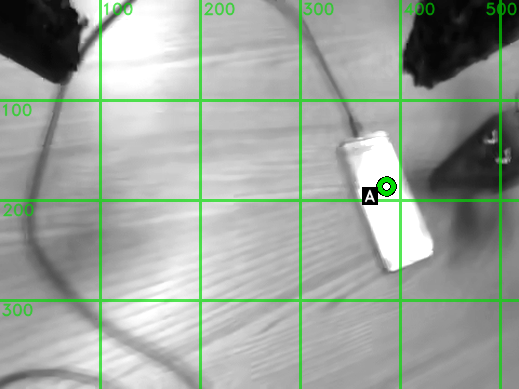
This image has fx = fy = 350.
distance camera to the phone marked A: 0.416 m
